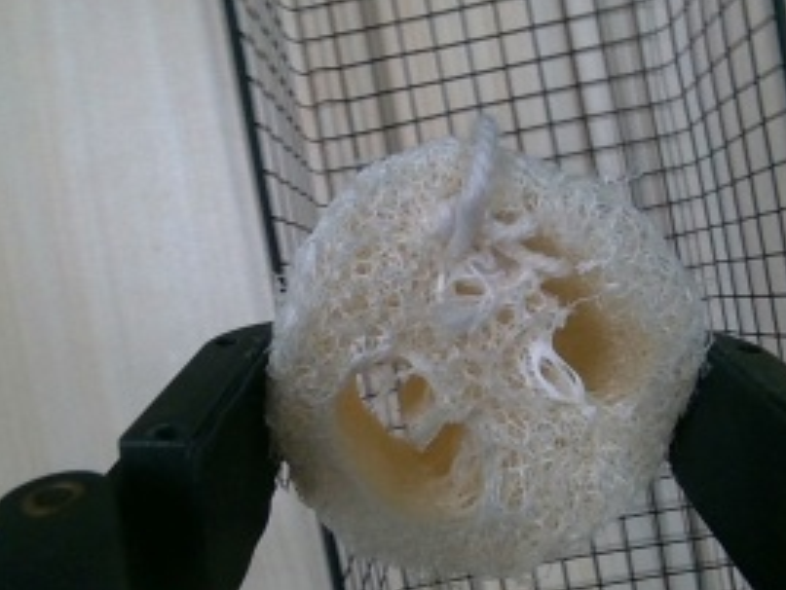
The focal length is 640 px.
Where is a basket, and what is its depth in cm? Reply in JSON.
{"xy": [623, 65], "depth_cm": 24.4}
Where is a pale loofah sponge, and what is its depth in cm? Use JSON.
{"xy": [489, 328], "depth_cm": 7.3}
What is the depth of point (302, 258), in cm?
7.1
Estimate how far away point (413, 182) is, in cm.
7.0
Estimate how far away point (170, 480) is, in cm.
6.7
